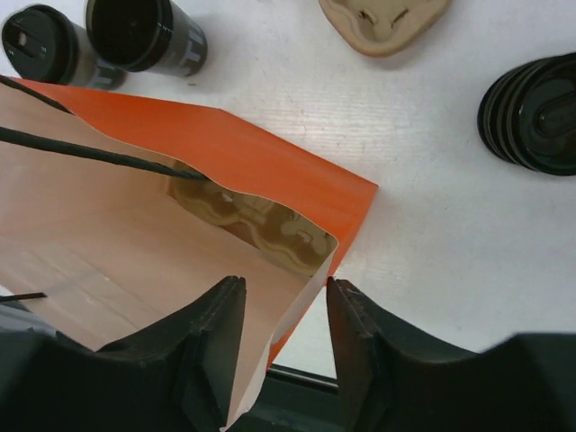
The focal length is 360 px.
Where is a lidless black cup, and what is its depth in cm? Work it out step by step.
Position in the image: (139, 35)
Edges: (89, 38), (205, 38)
Size in pixels = 205 − 89 = 116 px
Real size ≈ 11.8 cm
Distance from the camera = focal length × real size / size in pixels = 360 × 11.8 / 116 = 36.6 cm
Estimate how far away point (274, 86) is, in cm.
40.4
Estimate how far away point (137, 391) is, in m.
0.049
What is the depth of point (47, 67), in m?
0.370
